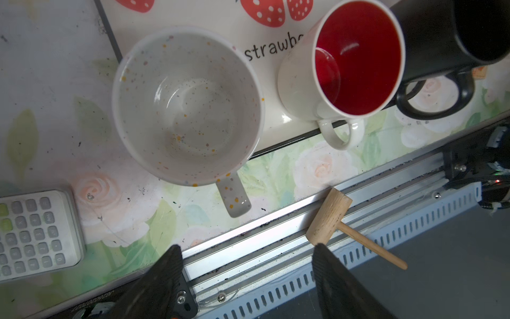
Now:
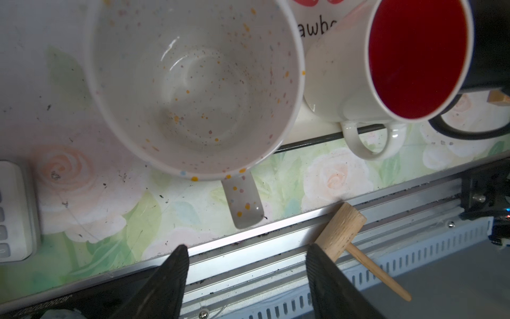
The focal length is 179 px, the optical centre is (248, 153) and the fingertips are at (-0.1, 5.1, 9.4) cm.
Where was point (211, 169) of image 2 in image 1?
[206, 176]
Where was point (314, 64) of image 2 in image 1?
[285, 78]
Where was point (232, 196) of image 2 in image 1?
[225, 194]
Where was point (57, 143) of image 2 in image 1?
[89, 171]
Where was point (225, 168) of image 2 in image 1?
[216, 174]
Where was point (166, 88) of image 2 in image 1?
[167, 115]
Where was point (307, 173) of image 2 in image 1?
[295, 167]
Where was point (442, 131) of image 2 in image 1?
[410, 115]
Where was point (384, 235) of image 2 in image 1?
[374, 212]
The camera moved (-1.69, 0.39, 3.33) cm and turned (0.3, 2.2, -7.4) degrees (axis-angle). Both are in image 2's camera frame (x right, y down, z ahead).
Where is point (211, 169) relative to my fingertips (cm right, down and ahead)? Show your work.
Same point in image 1: (206, 176)
Lens distortion: small
Corrected for the turn = (206, 176) rotated by (-0.3, -2.2, 7.4) degrees = (196, 171)
Parallax in x = 196 - 211 = -15 px
Pixels from centre = 196 - 248 = -52 px
Depth = (focal length · move right - pixels from centre · move ahead) / parallax = (179 · (-1.69) - (-52) · 3.33) / (-15) = (-302.51 - (-173.16)) / (-15) = -129.35 / (-15) = 8.6 cm
Right of the camera = (x - centre x) · depth / focal length = (211 - 248) · 8.6 / 179 = -1.8 cm
Down from the camera = (y - centre y) · depth / focal length = (169 - 153) · 8.6 / 179 = 0.8 cm
Offset = (right, down, depth) - fingertips = (-1.8, 0.8, 8.6) - (-0.1, 5.1, 9.4) = (-1.7, -4.3, -0.8) cm
Between the fingers? no
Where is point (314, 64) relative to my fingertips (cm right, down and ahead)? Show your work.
Same point in image 1: (285, 78)
Lens distortion: small
Corrected for the turn = (285, 78) rotated by (-0.3, -2.2, 7.4) degrees = (287, 85)
Parallax in x = 287 - 314 = -27 px
Pixels from centre = 287 - 248 = 39 px
Depth = (focal length · move right - pixels from centre · move ahead) / parallax = (179 · (-1.69) - 39 · 3.33) / (-27) = (-302.51 - 129.87) / (-27) = -432.38 / (-27) = 16.0 cm
Right of the camera ≈ 5.9 cm
Down from the camera ≈ -7.5 cm
Offset = (right, down, depth) - fingertips = (5.9, -7.5, 16.0) - (-0.1, 5.1, 9.4) = (6.0, -12.6, 6.6) cm
Between the fingers? no
